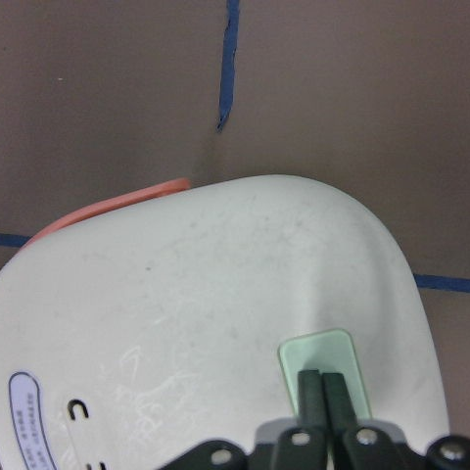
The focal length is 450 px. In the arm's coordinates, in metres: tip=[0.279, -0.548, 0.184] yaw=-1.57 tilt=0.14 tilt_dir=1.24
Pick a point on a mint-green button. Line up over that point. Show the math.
Mint-green button: pixel (310, 354)
Going straight down, the gripper lands at: (336, 299)
Gap right in the picture ≈ -0.004 m
Gap up in the picture ≈ 0.017 m (as if seen from straight overhead; perspective puts the point's pixel below the landing spot)
Picture right, in the arm's axes = (cos(yaw), sin(yaw)) = (cos(-1.57), sin(-1.57)) = (0.001, -1.000)
Picture up, in the arm's axes = (-sin(yaw), cos(yaw)) = (1.000, 0.001)
Move = gap right · picture right + gap up · picture up = -0.004 · (0.001, -1.000) + 0.017 · (1.000, 0.001) = (0.017, 0.004) m
Goal = tip + move = (0.279, -0.548) + (0.017, 0.004) = (0.296, -0.544) m
Length of the move = √(0.017² + 0.004²) = 0.017 m
Lined up already (within 0.02 m)? 0.017 < 0.02, so yes
